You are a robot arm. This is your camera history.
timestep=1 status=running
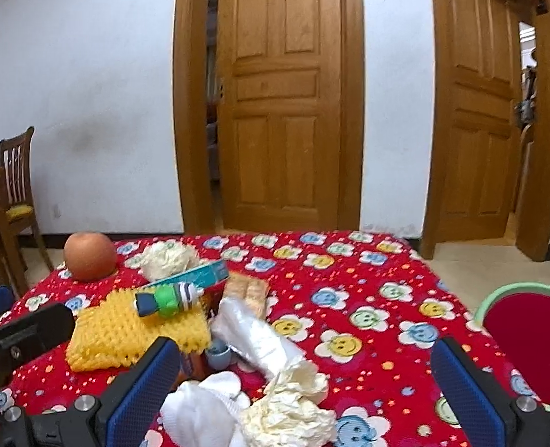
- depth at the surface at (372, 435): 146 mm.
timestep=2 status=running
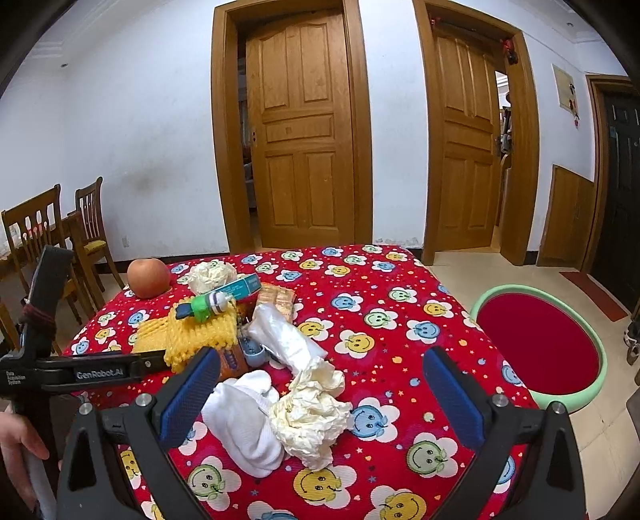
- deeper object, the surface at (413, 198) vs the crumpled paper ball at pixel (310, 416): The surface at (413, 198).
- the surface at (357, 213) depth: 1575 mm.
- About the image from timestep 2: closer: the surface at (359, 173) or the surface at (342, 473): The surface at (342, 473).
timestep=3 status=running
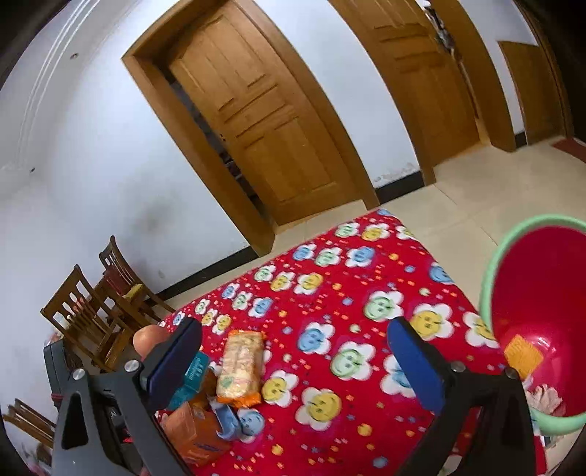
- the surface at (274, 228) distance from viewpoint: 2013 mm.
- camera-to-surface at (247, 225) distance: 1628 mm.
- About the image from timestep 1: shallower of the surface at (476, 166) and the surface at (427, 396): The surface at (427, 396).
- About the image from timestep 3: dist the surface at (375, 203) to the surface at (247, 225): 925 mm.
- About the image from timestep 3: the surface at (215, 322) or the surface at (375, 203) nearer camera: The surface at (215, 322).
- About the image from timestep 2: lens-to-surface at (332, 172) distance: 1588 mm.
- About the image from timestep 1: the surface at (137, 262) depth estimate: 397 mm.
